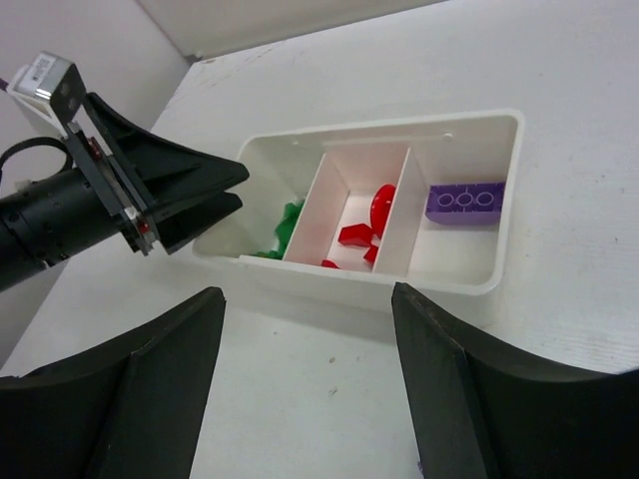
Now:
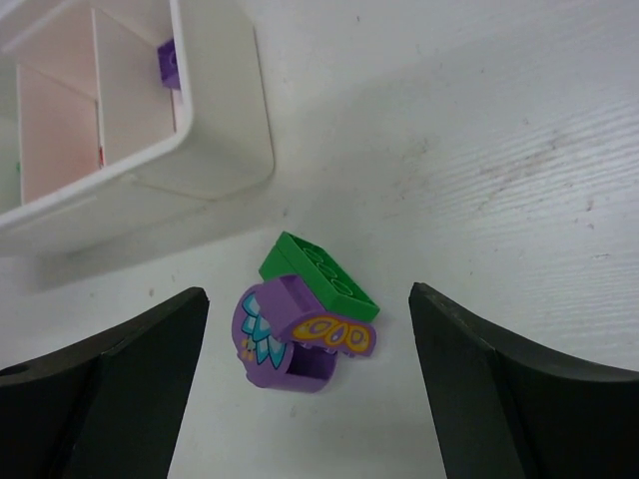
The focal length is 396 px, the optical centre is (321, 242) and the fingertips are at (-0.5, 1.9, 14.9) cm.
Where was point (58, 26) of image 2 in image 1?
[374, 146]
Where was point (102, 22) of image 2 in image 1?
[409, 157]
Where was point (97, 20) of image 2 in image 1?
[408, 156]
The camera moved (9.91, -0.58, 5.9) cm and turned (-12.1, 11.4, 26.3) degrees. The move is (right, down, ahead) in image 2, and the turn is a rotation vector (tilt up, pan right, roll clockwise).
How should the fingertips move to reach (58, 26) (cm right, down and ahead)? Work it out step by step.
In image 1: (374, 146)
Lens distortion: small
Without the rotation = (374, 146) rotated by (12.1, -11.4, -26.3) degrees = (226, 57)
Shift in x = 226 - 58 = 168 px
Pixels from centre = 226 - 321 = -95 px
Depth = (focal length × move right - pixels from centre × move ahead) / shift = (396 × 9.91 - (-95) × 5.9) / 168 = (3924.36 - (-560.5)) / 168 = 4484.86 / 168 = 26.7 cm
Right of the camera ≈ -18.0 cm
Down from the camera ≈ -14.8 cm
From the fingertips = (right, down, depth) - fingertips = (-18.0, -14.8, 26.7) - (-0.5, 1.9, 14.9) = (-17.5, -16.7, 11.8) cm
Between the fingers? no
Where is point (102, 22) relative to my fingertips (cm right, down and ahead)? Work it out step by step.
In image 1: (409, 157)
Lens distortion: small
Without the rotation = (409, 157) rotated by (12.1, -11.4, -26.3) degrees = (266, 54)
Shift in x = 266 - 102 = 164 px
Pixels from centre = 266 - 321 = -55 px
Depth = (focal length × move right - pixels from centre × move ahead) / shift = (396 × 9.91 - (-55) × 5.9) / 164 = (3924.36 - (-324.5)) / 164 = 4248.86 / 164 = 25.9 cm
Right of the camera ≈ -14.6 cm
Down from the camera ≈ -14.6 cm
From the fingertips = (right, down, depth) - fingertips = (-14.6, -14.6, 25.9) - (-0.5, 1.9, 14.9) = (-14.1, -16.5, 11.0) cm
Between the fingers? no
